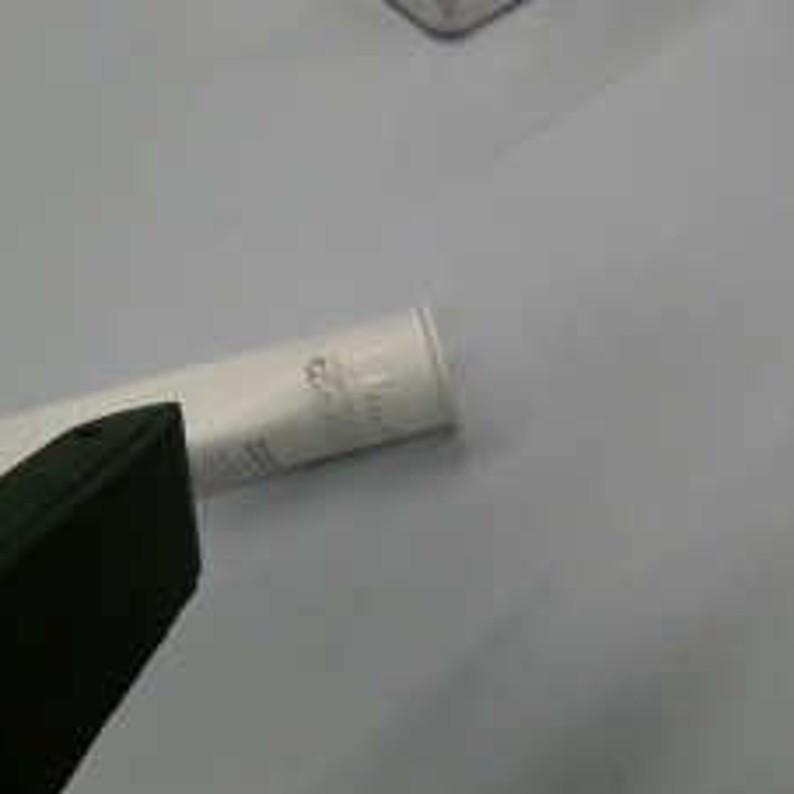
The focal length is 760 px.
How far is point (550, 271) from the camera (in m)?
0.181
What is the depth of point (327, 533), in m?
0.151
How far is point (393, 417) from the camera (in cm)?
14.4
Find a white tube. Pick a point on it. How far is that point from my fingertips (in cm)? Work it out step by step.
Where the fingertips would meet: pixel (572, 470), depth ≈ 11.4 cm
White tube: pixel (302, 400), depth ≈ 14.0 cm
Forward = object depth − fingertip depth = 14.0 − 11.4 = 2.6 cm
Right of the fingertips ≈ -4.7 cm
Down from the fingertips ≈ -1.1 cm
Distance = √(forward² + right² + down²) = √(2.6² + (-4.7)² + (-1.1)²) = 5.5 cm
